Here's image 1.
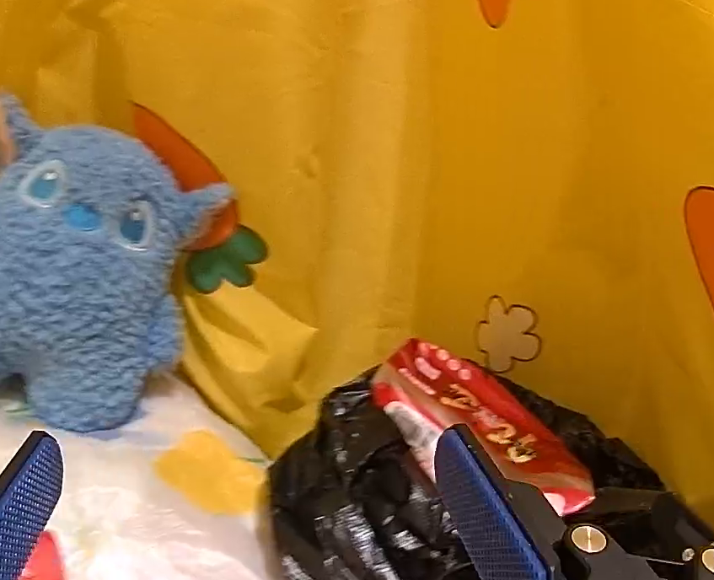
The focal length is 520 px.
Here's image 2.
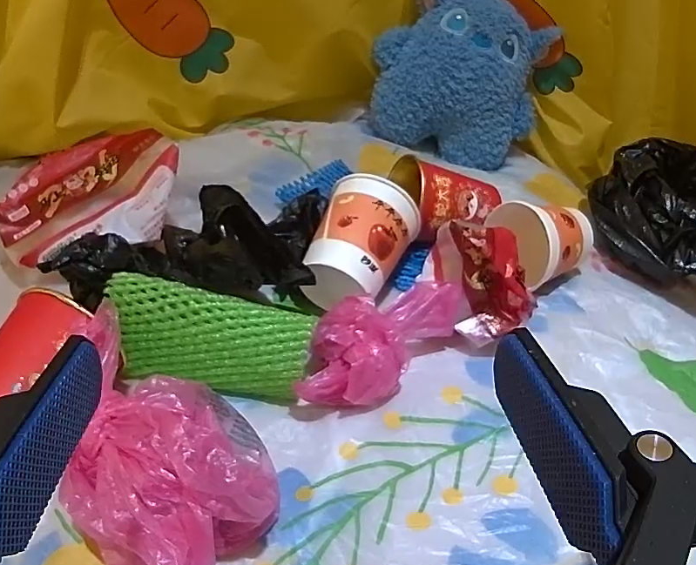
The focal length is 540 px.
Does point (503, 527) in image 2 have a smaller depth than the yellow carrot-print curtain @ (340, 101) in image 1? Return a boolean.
true
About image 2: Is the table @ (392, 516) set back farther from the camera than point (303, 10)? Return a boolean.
false
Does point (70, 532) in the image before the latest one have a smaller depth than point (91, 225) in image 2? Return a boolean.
true
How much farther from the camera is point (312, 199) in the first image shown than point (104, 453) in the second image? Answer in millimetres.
173 millimetres
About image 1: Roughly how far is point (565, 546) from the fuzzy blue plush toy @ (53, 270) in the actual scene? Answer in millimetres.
295 millimetres
